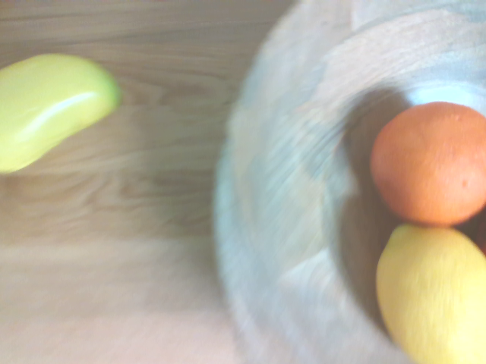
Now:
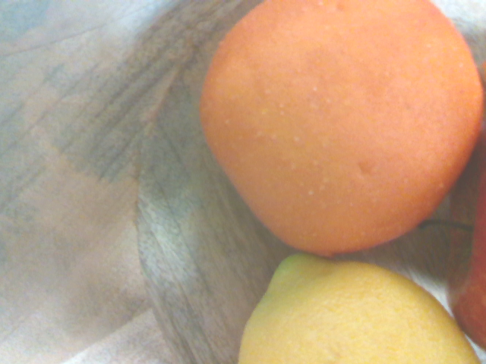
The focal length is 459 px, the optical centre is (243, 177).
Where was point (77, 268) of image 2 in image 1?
[295, 222]
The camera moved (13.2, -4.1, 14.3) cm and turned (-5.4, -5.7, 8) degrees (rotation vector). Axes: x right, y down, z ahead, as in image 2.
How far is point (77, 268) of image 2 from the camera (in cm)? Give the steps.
Match in image 1: (295, 222)
Lens distortion: small
Without the rotation = (295, 222) rotated by (5.4, 5.7, -8) degrees = (344, 168)
Shift in x = 344 - 77 = 267 px
Pixels from centre = 344 - 243 = 101 px
Depth = (focal length * move right - pixels from centre * move ahead) / shift = (459 * 13.2 - 101 * 14.3) / 267 = (6058.8 - 1444.3) / 267 = 4614.5 / 267 = 17.3 cm
